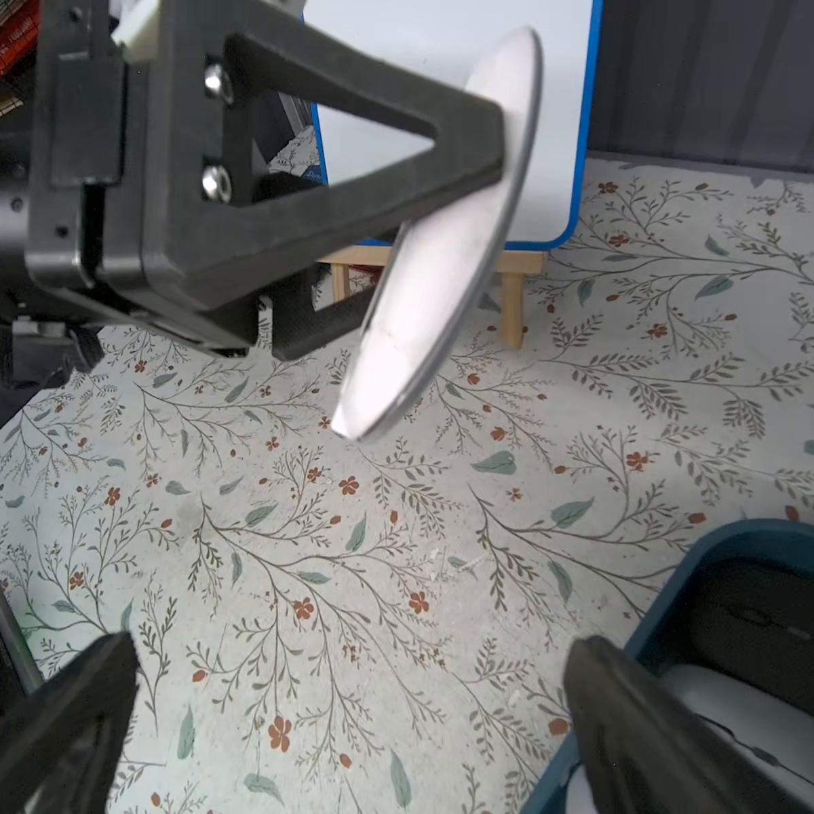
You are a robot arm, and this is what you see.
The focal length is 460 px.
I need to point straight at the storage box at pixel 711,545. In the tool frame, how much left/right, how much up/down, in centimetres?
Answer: 17.9 centimetres to the right / 7.6 centimetres down
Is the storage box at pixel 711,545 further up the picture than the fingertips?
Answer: yes
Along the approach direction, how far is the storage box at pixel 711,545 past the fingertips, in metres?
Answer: about 0.114 metres
